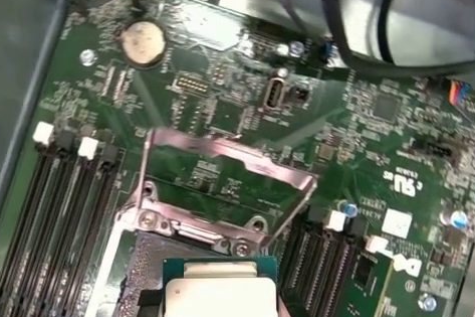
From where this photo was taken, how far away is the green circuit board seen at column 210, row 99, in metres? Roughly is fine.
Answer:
0.19
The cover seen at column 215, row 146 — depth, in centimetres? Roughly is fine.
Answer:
19
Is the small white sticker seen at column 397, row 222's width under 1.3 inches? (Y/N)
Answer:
Y
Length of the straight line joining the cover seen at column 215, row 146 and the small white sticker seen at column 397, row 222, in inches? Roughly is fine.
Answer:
4
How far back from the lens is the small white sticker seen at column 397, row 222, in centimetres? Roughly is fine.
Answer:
20
